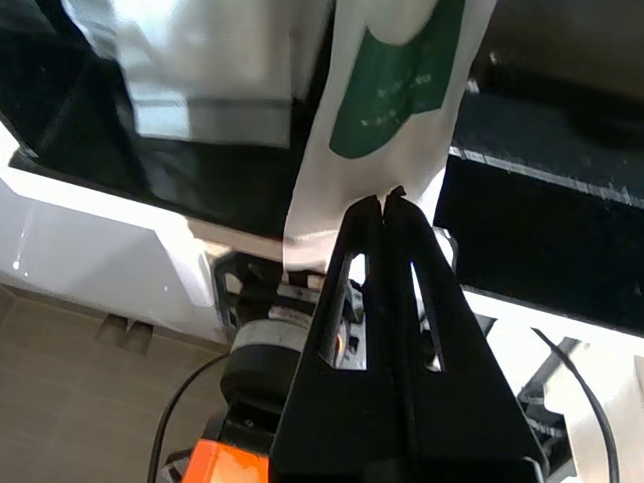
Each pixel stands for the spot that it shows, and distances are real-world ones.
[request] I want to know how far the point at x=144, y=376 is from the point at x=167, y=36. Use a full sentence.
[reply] The vector from the point at x=144, y=376 to the point at x=167, y=36 has a length of 1.677 meters.
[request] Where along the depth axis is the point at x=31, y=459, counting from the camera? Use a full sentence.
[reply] The picture puts the point at x=31, y=459 at a depth of 1.527 meters.
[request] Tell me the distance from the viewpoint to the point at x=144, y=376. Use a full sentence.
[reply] The distance from the camera to the point at x=144, y=376 comes out to 1.631 meters.
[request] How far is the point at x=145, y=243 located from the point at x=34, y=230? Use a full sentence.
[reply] Taking depth into account, the point at x=145, y=243 and the point at x=34, y=230 are 0.295 meters apart.
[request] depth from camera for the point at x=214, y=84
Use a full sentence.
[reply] The distance from the camera to the point at x=214, y=84 comes out to 0.129 meters.
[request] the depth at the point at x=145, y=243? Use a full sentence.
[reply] The distance from the camera to the point at x=145, y=243 comes out to 0.968 meters.
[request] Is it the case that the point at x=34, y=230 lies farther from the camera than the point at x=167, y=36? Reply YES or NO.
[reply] YES.
